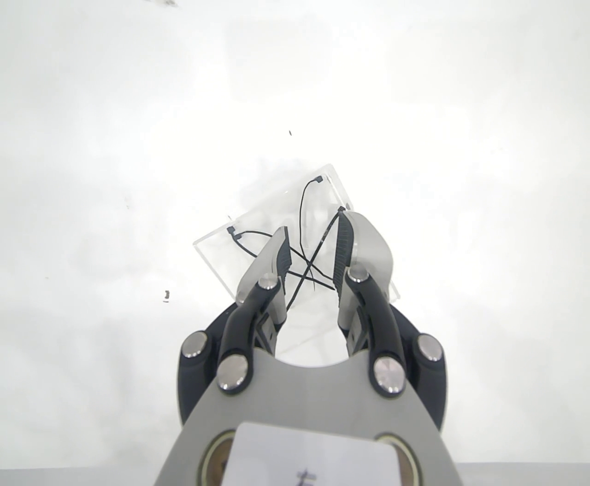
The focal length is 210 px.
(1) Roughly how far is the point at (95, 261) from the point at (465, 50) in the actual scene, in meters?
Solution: About 0.314 m.
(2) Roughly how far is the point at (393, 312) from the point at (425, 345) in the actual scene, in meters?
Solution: About 0.016 m.
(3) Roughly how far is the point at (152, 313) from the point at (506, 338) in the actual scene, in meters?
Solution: About 0.320 m.
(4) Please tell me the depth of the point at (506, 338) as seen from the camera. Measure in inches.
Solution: 7.3 in, roughly.
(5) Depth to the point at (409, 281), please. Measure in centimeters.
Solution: 17.4 cm or so.
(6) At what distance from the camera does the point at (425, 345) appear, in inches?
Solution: About 2.6 in.
